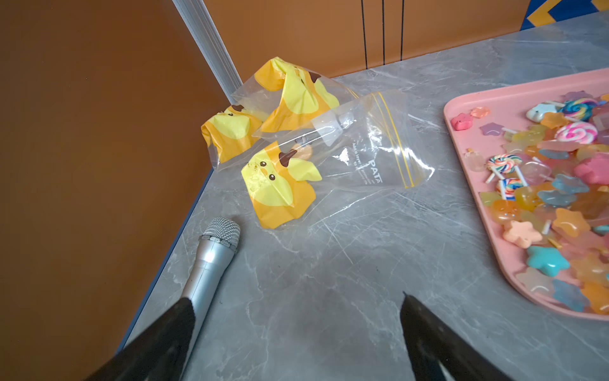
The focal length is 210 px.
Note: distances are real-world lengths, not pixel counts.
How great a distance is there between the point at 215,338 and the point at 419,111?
39.8 cm

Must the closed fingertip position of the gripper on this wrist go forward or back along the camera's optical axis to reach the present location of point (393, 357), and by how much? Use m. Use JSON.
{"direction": "forward", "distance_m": 0.078}

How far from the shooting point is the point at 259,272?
0.840ft

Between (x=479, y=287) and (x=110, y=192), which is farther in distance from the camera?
(x=110, y=192)

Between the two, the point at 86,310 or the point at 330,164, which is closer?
the point at 330,164

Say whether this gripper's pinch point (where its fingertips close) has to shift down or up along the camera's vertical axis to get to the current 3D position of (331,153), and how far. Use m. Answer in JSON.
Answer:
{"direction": "up", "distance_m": 0.082}

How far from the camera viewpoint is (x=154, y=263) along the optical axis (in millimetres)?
347

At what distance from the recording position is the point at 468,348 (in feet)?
0.218

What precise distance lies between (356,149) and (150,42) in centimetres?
41.6

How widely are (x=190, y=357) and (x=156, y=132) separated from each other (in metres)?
0.326

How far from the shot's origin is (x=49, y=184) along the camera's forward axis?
0.801ft

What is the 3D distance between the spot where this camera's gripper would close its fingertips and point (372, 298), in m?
0.137

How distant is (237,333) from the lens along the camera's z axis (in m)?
0.223

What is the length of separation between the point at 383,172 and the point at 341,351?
153 mm

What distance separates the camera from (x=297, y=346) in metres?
0.199

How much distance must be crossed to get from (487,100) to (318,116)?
0.817 ft

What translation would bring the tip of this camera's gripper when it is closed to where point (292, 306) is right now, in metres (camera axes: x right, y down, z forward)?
(-0.006, 0.065, 0.126)

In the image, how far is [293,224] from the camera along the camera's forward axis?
0.926 feet

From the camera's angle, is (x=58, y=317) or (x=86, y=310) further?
(x=86, y=310)

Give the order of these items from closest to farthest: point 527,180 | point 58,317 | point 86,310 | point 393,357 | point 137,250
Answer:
1. point 393,357
2. point 527,180
3. point 58,317
4. point 86,310
5. point 137,250

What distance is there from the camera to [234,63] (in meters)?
0.544

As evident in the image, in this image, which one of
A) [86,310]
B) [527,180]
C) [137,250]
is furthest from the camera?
[137,250]

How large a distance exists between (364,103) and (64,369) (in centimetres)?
43.8

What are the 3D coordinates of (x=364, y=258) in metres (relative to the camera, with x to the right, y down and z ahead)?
(0.071, 0.071, 0.227)

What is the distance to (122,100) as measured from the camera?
12.81 inches

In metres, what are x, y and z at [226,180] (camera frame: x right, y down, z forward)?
(-0.130, -0.012, 0.387)

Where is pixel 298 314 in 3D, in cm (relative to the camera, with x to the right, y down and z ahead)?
(0.1, 12.0, 21.5)
